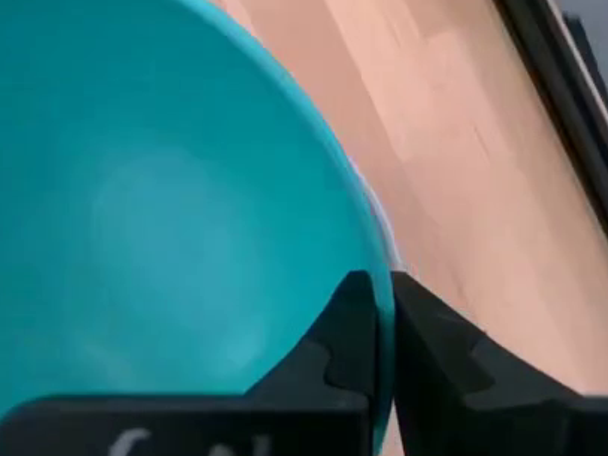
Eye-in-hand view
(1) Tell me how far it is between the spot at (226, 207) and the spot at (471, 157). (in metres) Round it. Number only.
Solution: 0.21
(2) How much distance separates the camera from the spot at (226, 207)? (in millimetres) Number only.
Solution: 143
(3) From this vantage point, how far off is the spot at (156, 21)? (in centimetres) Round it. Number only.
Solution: 11
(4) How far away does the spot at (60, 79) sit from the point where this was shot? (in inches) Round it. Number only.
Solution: 5
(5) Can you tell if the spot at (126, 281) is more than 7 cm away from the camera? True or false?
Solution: True
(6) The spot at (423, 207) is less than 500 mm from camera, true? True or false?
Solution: True
